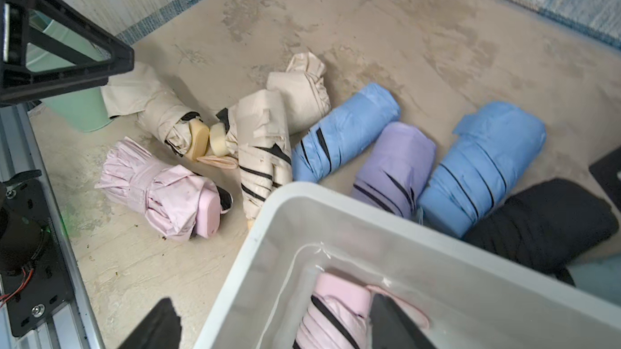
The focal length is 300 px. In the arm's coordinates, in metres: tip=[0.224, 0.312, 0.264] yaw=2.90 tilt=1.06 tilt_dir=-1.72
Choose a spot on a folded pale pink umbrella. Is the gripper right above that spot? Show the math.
Folded pale pink umbrella: at (324, 343)
Spot straight below the gripper: (312, 346)
Gap right in the picture ≈ 0.011 m
Gap up in the picture ≈ 0.002 m
Picture right, in the arm's axes = (cos(yaw), sin(yaw)) = (cos(2.90), sin(2.90)) = (-0.971, 0.239)
Picture up, in the arm's axes = (-sin(yaw), cos(yaw)) = (-0.239, -0.971)
Move = gap right × picture right + gap up × picture up = 0.011 × (-0.971, 0.239) + 0.002 × (-0.239, -0.971) = (-0.011, 0.001) m
New position = tip + move = (0.224, 0.312) + (-0.011, 0.001) = (0.213, 0.313) m
Length of the move = √((-0.011)² + 0.001²) = 0.011 m
Lined up (within 0.02 m)? 0.011 < 0.02, so yes
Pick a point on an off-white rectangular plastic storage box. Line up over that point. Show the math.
Off-white rectangular plastic storage box: at (268, 222)
Spot straight below the gripper: (312, 346)
Gap right in the picture ≈ -0.022 m
Gap up in the picture ≈ 0.067 m
Picture right, in the arm's axes = (cos(yaw), sin(yaw)) = (cos(2.90), sin(2.90)) = (-0.971, 0.239)
Picture up, in the arm's axes = (-sin(yaw), cos(yaw)) = (-0.239, -0.971)
Move = gap right × picture right + gap up × picture up = -0.022 × (-0.971, 0.239) + 0.067 × (-0.239, -0.971) = (0.005, -0.070) m
New position = tip + move = (0.224, 0.312) + (0.005, -0.070) = (0.229, 0.242) m
Length of the move = √(0.005² + (-0.070)²) = 0.070 m
Lined up to begin with (within 0.02 m)? 0.070 ≥ 0.02, so no
